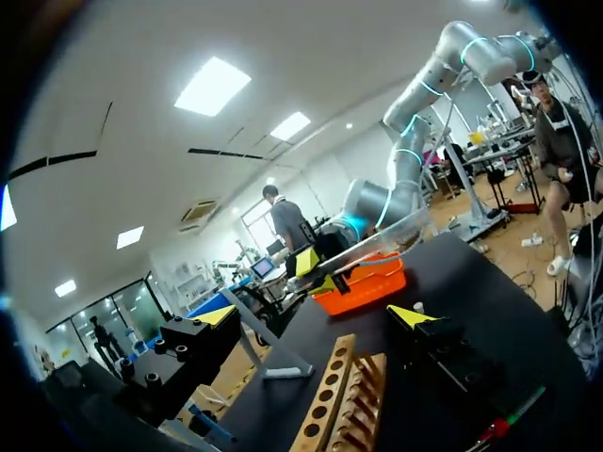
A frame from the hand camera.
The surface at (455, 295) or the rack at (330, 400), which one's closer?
The rack at (330, 400)
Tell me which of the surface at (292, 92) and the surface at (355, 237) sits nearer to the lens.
The surface at (355, 237)
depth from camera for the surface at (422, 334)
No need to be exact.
6 cm
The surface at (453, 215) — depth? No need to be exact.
266 cm
